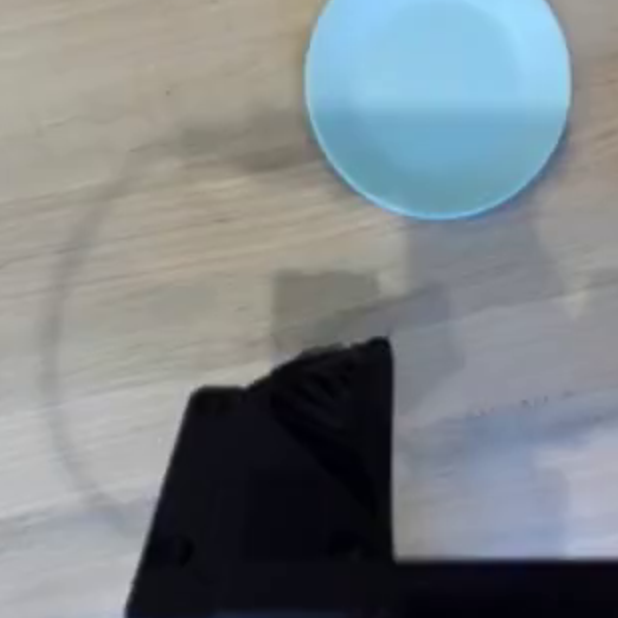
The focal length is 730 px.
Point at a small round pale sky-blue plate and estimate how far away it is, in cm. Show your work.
Location: (439, 81)
Endpoints: (303, 82), (571, 82)
Apparent size = 571 − 303 = 268 px
Actual size ≈ 11.5 cm
Depth = focal length × actual size ÷ apparent size = 730 × 11.5 ÷ 268 = 31.3 cm
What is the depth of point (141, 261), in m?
0.323
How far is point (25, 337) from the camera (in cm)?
32.5
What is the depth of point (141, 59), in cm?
31.2
